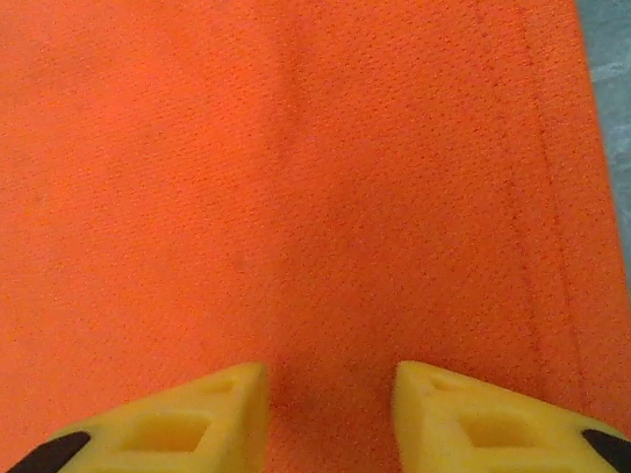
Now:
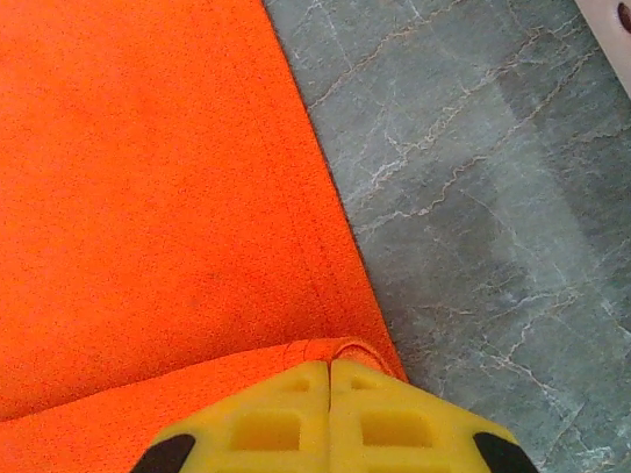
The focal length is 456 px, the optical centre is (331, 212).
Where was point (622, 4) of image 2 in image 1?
out of view
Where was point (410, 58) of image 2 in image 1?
out of view
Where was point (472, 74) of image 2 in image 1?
out of view
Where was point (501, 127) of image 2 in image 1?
out of view
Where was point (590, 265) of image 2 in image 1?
out of view
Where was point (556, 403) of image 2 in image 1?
out of view
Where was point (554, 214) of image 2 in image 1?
out of view
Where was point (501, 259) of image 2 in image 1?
out of view
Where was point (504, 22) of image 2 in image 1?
out of view
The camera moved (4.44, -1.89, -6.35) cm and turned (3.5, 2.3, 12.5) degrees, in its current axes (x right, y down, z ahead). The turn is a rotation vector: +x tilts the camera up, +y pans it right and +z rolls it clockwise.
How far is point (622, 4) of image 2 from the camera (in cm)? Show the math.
In image 1: out of view, so can't triangulate
Depth ≈ 10.3 cm
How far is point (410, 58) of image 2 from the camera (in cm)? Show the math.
In image 1: out of view, so can't triangulate
Depth ≈ 13.9 cm
